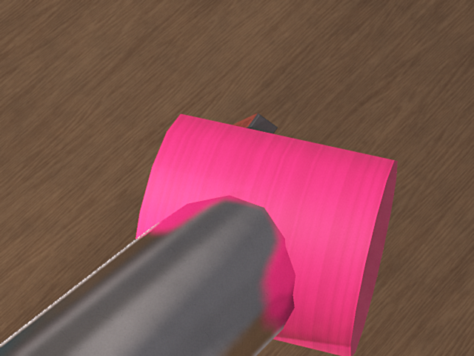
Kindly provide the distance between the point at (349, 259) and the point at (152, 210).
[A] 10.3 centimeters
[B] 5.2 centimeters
A
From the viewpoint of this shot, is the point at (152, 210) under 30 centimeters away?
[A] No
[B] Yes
A
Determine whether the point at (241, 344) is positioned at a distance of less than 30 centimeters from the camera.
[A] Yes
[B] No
B
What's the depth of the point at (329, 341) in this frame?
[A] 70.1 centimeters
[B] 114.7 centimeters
A
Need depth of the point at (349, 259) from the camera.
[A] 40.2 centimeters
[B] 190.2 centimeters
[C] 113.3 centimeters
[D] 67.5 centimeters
D
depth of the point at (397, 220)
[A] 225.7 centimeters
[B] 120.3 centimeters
A
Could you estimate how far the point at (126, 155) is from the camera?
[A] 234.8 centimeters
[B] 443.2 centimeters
A
